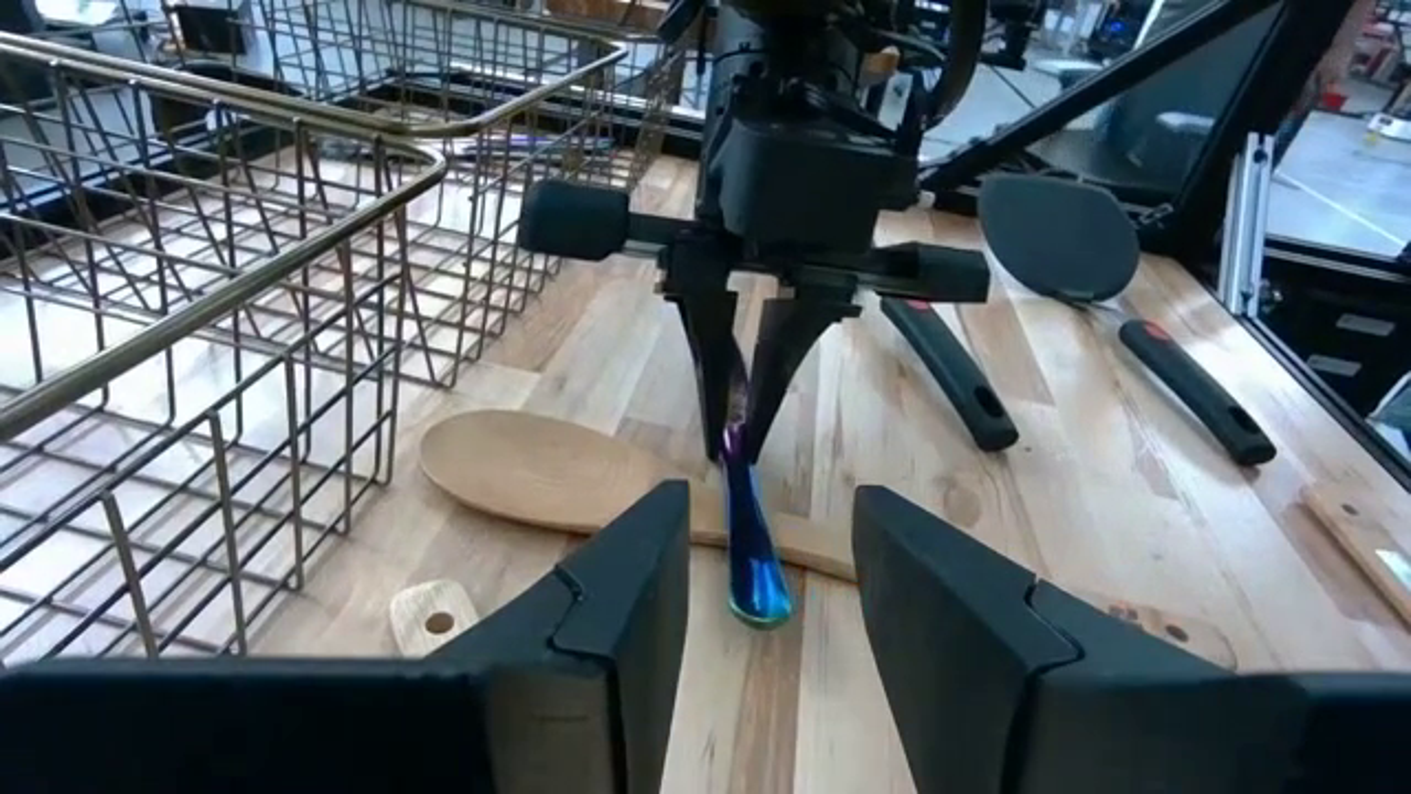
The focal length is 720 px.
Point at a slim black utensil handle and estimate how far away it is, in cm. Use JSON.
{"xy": [1237, 431], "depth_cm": 38.3}
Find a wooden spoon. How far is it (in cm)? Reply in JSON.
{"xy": [525, 466], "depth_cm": 29.2}
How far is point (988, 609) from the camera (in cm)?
6.8
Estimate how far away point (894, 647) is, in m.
0.089
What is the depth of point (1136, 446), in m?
0.387
